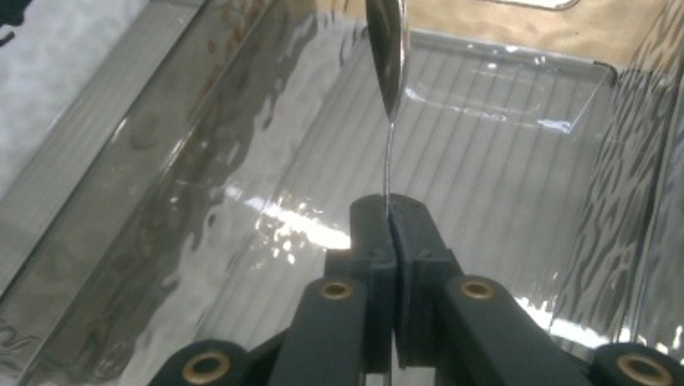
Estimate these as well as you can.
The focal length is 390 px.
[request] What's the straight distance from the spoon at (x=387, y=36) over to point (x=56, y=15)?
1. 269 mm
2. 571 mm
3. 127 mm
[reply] 1
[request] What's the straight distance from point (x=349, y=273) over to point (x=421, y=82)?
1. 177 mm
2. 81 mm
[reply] 1
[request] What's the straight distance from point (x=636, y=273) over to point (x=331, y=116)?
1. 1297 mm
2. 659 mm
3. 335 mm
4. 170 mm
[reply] 4
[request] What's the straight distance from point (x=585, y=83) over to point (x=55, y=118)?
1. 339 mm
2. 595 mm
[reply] 1
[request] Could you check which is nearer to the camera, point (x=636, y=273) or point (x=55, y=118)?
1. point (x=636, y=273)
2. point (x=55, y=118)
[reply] 1
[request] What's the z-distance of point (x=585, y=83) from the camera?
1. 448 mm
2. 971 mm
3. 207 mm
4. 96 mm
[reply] 3
